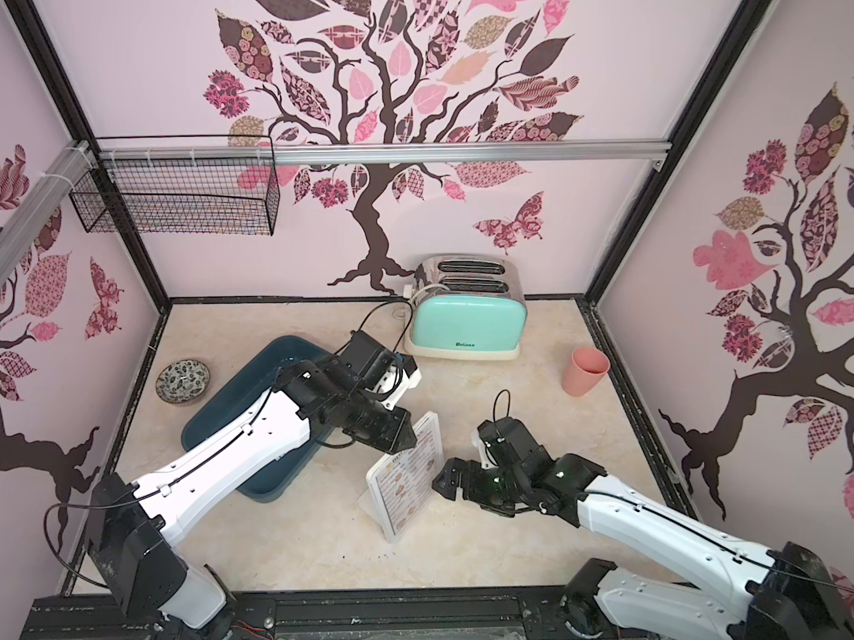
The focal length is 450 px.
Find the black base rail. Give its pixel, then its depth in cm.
(410, 625), 75.4 cm
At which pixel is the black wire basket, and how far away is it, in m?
(162, 185), 0.963 m
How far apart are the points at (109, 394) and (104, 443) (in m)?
0.112
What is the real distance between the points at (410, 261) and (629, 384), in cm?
62.8
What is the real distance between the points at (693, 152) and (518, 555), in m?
0.872
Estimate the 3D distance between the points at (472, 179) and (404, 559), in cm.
81.1
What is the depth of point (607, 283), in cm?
121.2
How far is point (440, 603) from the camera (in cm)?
78.1
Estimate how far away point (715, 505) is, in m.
0.869
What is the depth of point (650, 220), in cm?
104.9
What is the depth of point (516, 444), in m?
0.642
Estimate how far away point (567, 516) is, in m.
0.586
